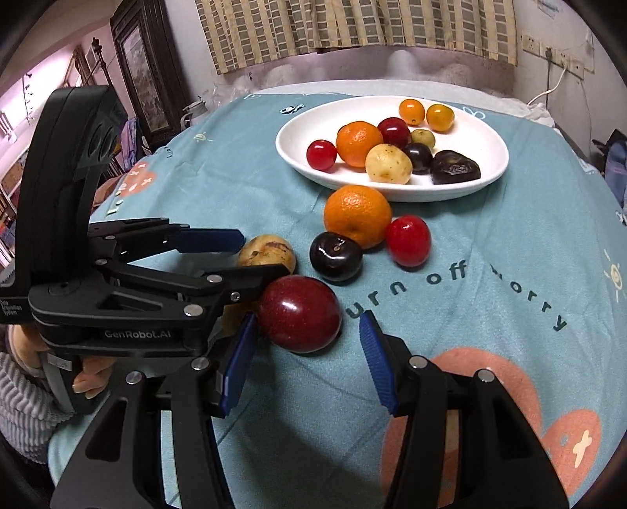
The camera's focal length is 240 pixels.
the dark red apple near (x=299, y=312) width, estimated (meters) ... 0.042
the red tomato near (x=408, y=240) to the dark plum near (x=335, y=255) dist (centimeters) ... 4.4
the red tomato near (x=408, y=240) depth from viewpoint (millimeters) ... 134
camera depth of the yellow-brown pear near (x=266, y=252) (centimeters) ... 14.3
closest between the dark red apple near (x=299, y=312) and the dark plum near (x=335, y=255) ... dark red apple
